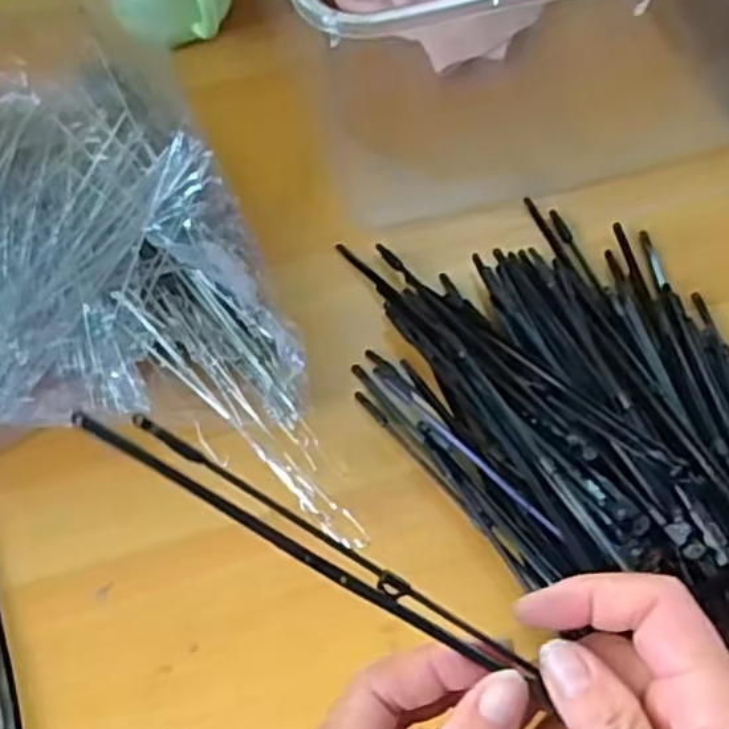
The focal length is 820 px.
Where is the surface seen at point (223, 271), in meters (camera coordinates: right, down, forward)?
(-0.070, -0.044, 0.418)

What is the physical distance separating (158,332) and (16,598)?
0.134 meters

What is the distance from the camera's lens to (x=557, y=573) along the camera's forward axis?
1.125 feet

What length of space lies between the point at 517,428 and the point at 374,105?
23.9 cm

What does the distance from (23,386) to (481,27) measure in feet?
1.150

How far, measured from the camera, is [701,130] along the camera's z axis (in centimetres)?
49.1

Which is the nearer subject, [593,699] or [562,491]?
[593,699]

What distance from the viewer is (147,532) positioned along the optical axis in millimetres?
364

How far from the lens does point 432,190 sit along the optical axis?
484 mm

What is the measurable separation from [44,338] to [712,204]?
14.11 inches

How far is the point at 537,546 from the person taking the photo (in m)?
0.348

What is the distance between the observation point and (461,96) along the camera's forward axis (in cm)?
52.4

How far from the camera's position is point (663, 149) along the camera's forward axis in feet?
1.596

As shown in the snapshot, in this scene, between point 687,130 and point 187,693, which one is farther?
point 687,130

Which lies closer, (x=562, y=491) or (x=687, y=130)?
(x=562, y=491)

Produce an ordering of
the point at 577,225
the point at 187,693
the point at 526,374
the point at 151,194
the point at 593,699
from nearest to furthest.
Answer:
the point at 593,699 < the point at 187,693 < the point at 526,374 < the point at 151,194 < the point at 577,225

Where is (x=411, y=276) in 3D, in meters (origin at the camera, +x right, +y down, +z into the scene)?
(0.025, -0.044, 0.443)

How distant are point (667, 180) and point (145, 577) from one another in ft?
1.163

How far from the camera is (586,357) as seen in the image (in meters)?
0.391

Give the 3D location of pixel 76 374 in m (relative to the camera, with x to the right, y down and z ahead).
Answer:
(-0.128, 0.006, 0.368)

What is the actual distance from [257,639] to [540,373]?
176 mm

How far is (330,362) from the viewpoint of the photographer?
1.365 feet

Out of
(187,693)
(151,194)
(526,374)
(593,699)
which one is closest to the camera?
(593,699)
